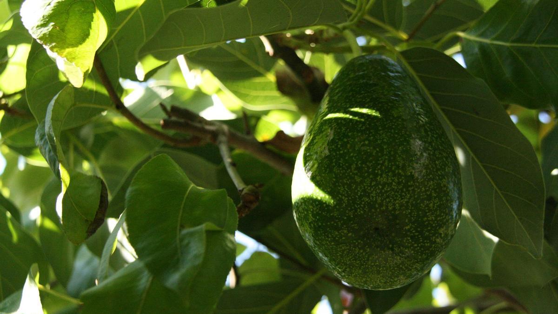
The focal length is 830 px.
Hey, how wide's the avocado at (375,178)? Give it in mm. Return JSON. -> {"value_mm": 77}
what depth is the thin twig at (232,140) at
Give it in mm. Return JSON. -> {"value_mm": 501}
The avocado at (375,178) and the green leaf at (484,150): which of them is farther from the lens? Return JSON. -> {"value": "green leaf"}
